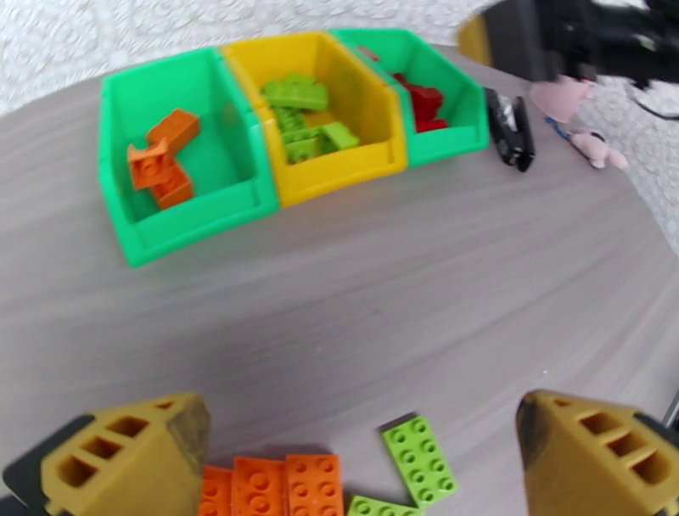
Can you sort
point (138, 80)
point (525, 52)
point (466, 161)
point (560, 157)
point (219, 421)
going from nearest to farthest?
point (525, 52) < point (219, 421) < point (138, 80) < point (466, 161) < point (560, 157)

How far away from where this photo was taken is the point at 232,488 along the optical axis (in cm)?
16.2

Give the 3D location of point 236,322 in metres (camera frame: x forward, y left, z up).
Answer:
(0.234, 0.083, -0.053)

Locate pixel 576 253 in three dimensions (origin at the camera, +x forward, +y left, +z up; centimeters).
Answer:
(35.0, -25.7, -0.8)

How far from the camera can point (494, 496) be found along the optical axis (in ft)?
0.65

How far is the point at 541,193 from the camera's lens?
0.39 meters

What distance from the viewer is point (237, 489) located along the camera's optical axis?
162 mm

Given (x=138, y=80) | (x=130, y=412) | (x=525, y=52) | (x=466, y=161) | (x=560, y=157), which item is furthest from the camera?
(x=560, y=157)

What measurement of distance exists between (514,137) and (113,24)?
0.57 m

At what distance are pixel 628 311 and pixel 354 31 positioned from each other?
1.527 ft

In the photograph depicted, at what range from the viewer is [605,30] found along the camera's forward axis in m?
0.14

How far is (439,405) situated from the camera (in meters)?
0.23

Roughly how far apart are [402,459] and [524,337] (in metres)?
0.15

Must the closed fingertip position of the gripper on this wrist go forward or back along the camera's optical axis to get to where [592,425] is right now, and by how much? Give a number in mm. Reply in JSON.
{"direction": "back", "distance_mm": 24}

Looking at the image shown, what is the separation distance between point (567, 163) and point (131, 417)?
0.56 metres

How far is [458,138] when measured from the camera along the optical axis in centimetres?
33.6

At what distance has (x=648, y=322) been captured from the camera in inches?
12.80

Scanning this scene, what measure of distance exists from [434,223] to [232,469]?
0.26m

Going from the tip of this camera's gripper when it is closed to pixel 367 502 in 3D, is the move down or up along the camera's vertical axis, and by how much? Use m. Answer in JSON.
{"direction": "down", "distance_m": 0.106}

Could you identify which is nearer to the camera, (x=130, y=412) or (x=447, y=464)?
(x=130, y=412)

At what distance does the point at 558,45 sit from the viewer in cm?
14.8

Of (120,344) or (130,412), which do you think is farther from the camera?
(120,344)

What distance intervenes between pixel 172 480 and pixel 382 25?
2.106ft

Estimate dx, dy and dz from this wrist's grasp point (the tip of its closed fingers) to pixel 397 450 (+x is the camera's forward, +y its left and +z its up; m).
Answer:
(0.111, -0.025, -0.085)

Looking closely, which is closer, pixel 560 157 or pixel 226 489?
pixel 226 489

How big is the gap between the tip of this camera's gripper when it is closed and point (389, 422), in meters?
0.15

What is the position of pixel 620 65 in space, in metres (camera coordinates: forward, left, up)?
(0.151, -0.172, 0.117)
